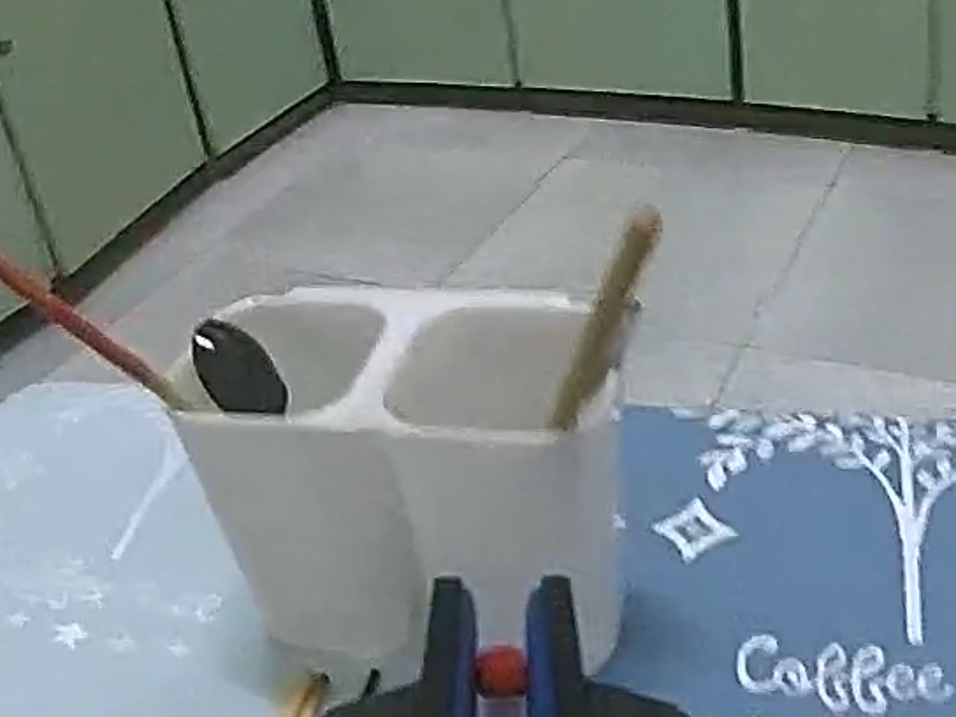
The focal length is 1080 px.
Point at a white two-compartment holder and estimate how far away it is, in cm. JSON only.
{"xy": [420, 457], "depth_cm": 32.5}
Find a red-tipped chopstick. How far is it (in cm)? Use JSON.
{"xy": [108, 347], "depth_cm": 32.1}
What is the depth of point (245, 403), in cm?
38.2
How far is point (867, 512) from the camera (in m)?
0.42
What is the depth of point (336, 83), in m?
2.38
